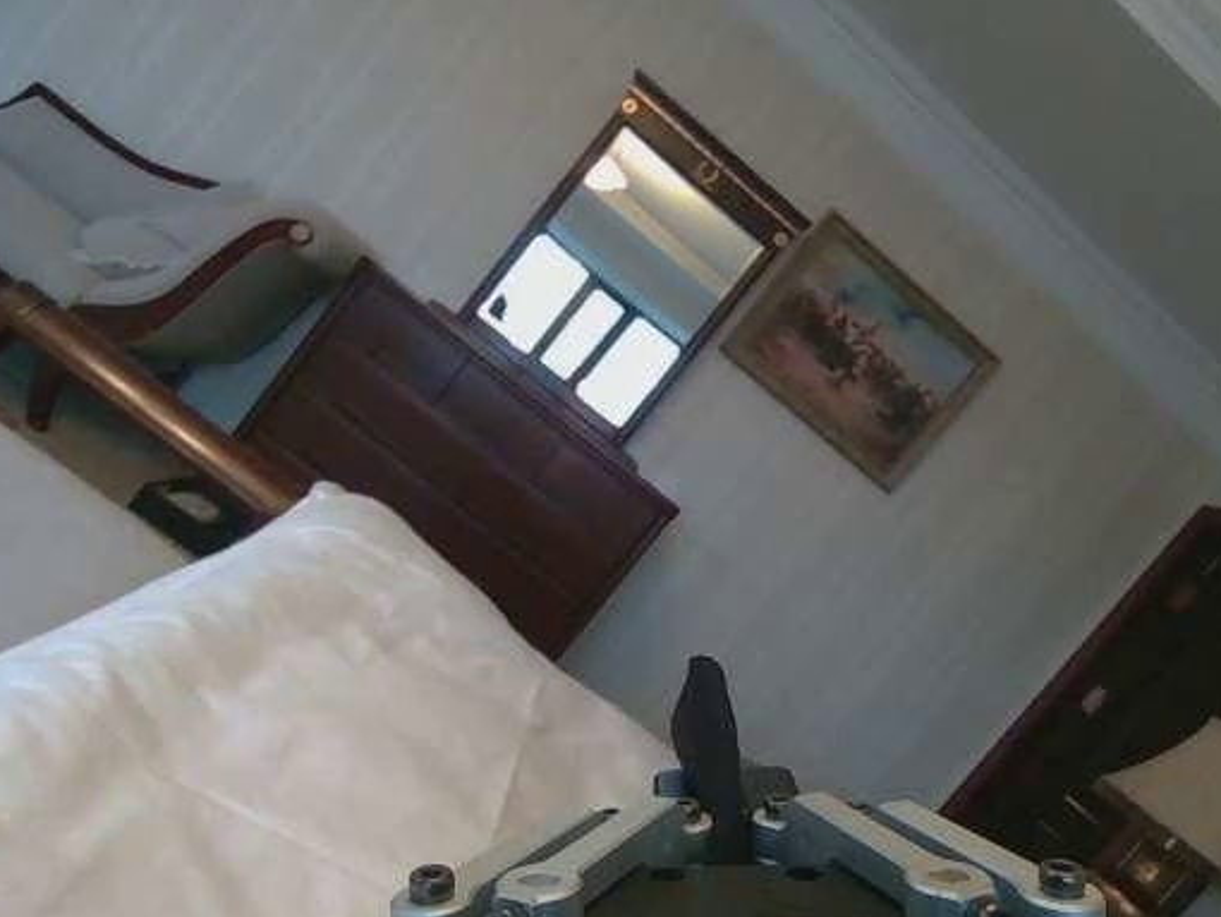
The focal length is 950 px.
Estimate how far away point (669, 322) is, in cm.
318.8
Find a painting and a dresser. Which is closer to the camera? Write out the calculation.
Painting: pixel (865, 345), depth ~ 328.1 cm
Dresser: pixel (458, 448), depth ~ 274.8 cm
Comparison: 274.8 < 328.1
Answer: dresser
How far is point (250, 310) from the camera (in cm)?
266.7
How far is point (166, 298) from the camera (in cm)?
235.5
